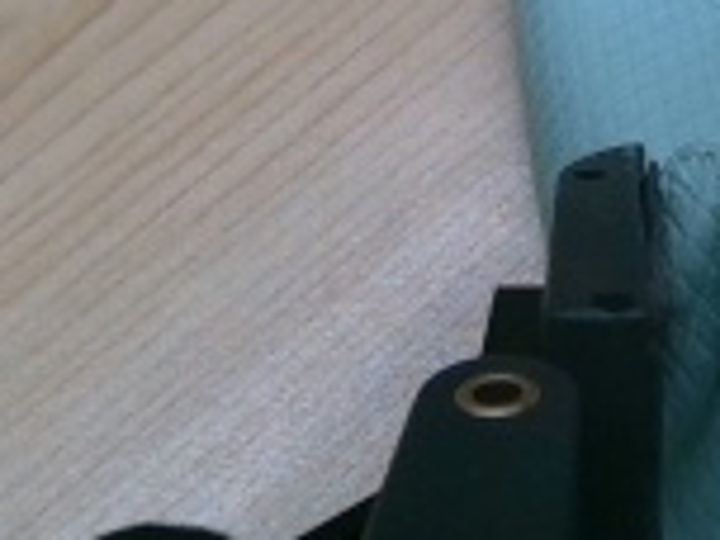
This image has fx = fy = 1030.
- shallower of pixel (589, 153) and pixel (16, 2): pixel (589, 153)
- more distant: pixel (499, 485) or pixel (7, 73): pixel (7, 73)
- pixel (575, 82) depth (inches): 4.5
